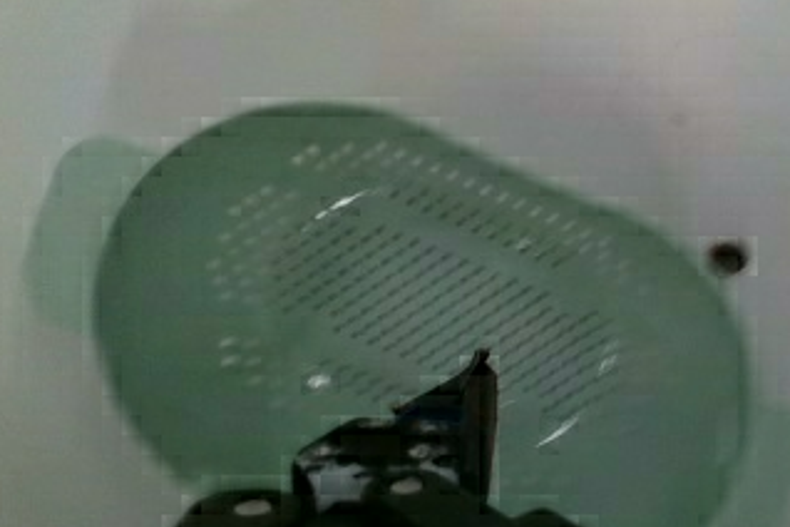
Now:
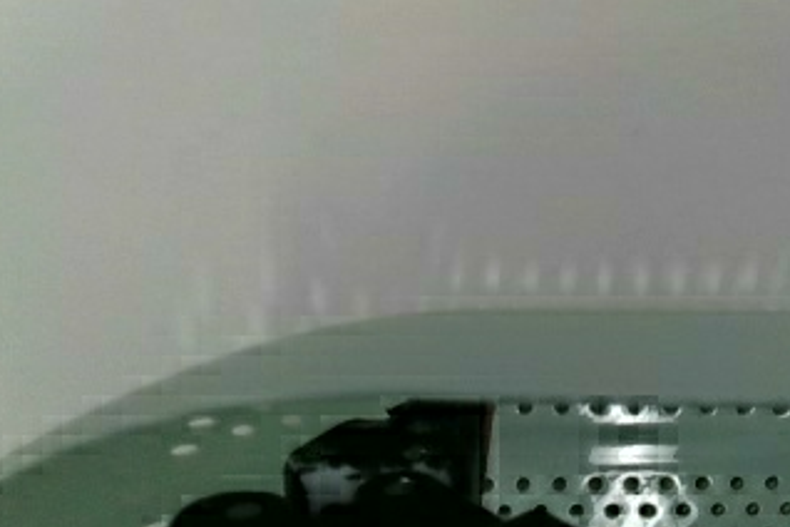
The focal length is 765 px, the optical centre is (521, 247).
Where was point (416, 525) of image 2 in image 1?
on the gripper
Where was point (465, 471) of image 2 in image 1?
on the gripper
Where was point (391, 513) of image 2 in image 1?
on the gripper
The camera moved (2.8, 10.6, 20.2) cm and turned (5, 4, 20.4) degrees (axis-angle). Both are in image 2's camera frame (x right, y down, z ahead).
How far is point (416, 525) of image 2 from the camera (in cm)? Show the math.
Same point in image 1: it moves with the camera, so can't triangulate
Depth by eye: about 9.3 cm
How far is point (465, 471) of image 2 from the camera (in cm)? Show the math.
Same point in image 1: it moves with the camera, so can't triangulate
Depth by eye: about 11.7 cm
